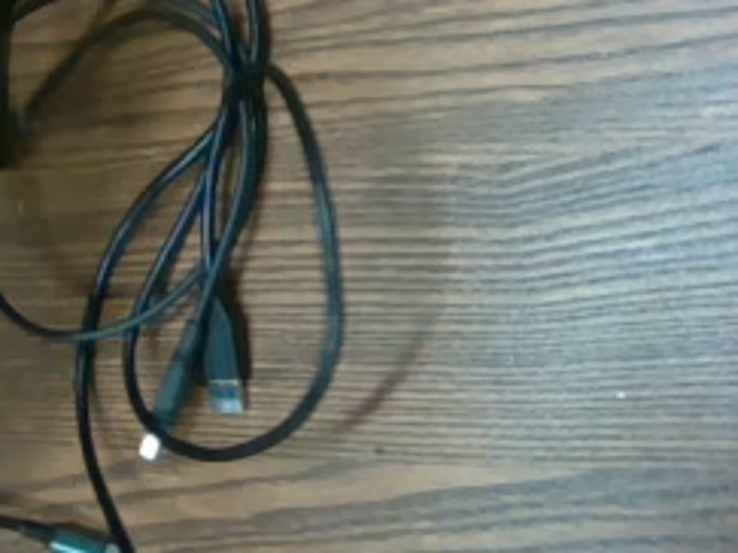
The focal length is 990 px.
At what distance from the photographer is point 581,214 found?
0.296 m

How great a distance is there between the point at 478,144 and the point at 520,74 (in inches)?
0.93

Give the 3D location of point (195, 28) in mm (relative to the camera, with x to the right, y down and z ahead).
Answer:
(-62, -87, 344)

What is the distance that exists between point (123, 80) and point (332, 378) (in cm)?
13.6

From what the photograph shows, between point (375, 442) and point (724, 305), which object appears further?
point (375, 442)

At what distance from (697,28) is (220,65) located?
151 millimetres

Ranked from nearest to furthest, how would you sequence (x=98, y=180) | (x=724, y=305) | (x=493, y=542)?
(x=724, y=305)
(x=493, y=542)
(x=98, y=180)

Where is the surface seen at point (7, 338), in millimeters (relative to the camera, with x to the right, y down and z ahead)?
(-144, 25, 377)

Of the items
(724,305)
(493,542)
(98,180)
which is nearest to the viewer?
(724,305)

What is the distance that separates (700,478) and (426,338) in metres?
0.086

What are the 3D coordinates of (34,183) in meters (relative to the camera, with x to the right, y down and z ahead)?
(-0.131, -0.036, 0.372)

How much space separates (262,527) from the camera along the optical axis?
1.090ft

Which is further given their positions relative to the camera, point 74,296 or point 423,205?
point 74,296

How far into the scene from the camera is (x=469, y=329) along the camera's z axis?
0.307 m

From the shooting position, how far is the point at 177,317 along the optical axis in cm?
34.6

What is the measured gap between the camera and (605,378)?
11.51 inches

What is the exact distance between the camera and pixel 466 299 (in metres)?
0.308

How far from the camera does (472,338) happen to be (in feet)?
1.007

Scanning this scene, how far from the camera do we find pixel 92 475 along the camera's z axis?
35.5 cm

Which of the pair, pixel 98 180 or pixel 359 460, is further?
pixel 98 180

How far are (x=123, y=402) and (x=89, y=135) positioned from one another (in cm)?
10.1

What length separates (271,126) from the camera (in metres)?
0.334

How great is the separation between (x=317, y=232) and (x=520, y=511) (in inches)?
4.25
